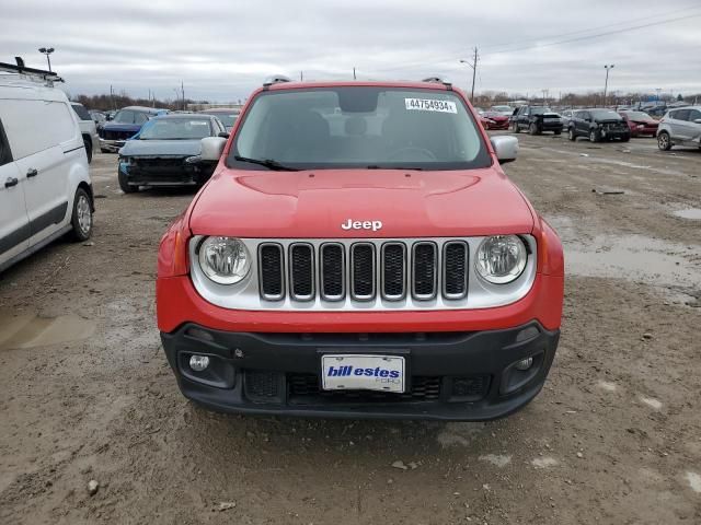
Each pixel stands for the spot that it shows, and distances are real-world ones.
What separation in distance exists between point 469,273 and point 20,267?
5480 mm

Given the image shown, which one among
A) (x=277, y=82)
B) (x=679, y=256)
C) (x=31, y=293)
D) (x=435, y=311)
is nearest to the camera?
(x=435, y=311)

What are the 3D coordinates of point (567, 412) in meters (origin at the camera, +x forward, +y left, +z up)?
(3.31, -1.24, -0.86)

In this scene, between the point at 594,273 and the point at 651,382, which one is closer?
the point at 651,382

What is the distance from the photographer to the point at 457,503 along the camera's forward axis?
2568mm

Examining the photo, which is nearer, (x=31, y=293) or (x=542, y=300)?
(x=542, y=300)

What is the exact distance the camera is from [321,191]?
2.84 m

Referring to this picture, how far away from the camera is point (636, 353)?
405 centimetres

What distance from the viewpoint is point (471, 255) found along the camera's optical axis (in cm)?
254

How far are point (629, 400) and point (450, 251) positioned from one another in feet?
5.67

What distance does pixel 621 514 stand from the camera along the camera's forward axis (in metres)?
2.49

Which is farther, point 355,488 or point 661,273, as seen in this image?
point 661,273

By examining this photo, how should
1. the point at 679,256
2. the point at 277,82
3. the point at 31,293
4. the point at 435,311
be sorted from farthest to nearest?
the point at 679,256 > the point at 31,293 > the point at 277,82 > the point at 435,311

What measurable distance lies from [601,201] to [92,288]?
8.50 metres

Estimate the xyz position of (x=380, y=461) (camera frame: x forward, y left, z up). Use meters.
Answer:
(2.88, -0.15, -0.99)

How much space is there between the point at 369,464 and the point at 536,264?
1.26m

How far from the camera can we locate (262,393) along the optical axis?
262 centimetres

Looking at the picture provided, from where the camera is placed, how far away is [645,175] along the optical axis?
1401 centimetres

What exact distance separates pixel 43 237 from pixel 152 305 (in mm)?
1916

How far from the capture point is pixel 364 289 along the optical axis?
8.35 ft

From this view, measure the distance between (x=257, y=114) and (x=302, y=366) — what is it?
6.90ft

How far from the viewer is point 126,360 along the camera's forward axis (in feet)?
13.1

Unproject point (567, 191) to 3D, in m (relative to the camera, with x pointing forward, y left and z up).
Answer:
(11.49, -4.30, 1.40)
